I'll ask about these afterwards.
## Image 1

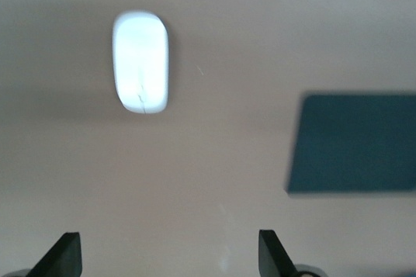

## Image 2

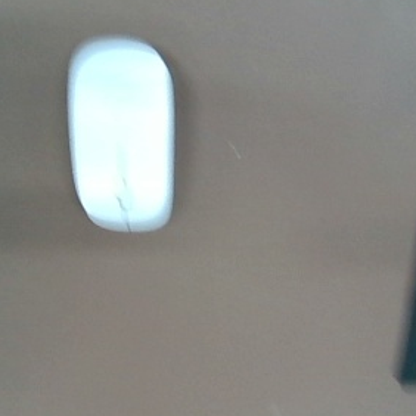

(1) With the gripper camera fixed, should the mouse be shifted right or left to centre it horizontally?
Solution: right
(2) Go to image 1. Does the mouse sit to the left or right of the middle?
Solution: left
